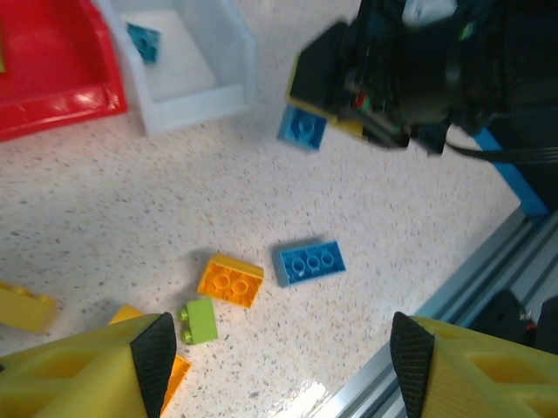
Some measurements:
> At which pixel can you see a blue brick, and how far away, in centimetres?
(308,262), 32.9 cm
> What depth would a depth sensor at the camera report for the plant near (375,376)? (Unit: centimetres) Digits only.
Not found.
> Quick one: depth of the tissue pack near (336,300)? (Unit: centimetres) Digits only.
Not visible.
